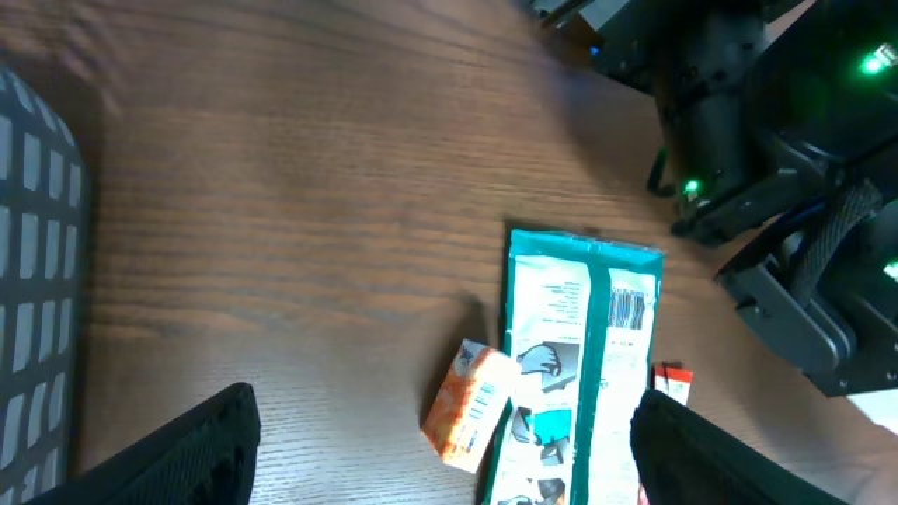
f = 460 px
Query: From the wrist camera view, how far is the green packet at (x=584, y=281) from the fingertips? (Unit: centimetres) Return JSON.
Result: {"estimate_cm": 26.7}
